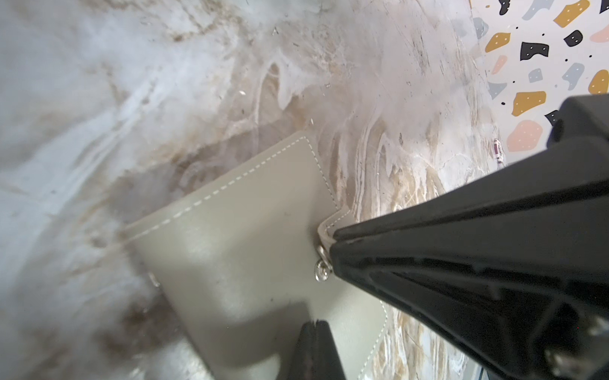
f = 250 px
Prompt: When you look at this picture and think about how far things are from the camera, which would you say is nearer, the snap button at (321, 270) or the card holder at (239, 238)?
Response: The card holder.

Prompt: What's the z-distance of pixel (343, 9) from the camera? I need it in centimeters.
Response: ~17.2 centimeters.

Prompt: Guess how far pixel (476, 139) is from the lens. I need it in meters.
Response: ~0.344 meters.

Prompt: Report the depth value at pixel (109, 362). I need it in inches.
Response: ~2.8 inches.

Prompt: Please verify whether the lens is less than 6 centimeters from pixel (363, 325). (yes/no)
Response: No.

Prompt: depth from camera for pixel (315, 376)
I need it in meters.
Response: ~0.068 meters.

